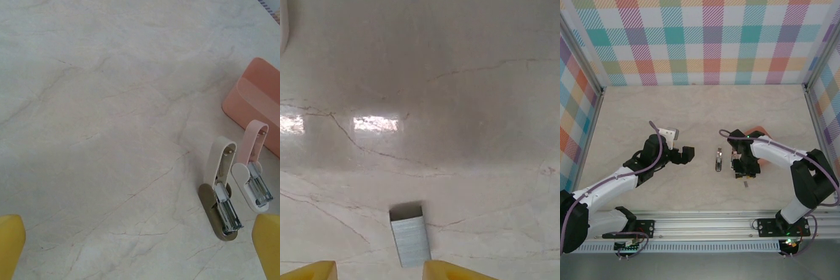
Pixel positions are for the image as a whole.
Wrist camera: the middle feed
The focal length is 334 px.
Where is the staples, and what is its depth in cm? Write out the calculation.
Location: (409, 238)
Opposite edges: (393, 237), (426, 232)
Size in pixels = √((426 - 393)² + (237 - 232)²) = 33 px
Real size ≈ 1.3 cm
Depth = focal length × real size / size in pixels = 334 × 1.3 / 33 = 13.2 cm
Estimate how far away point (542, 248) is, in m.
0.14
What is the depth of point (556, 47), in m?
0.09
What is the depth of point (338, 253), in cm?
13.9
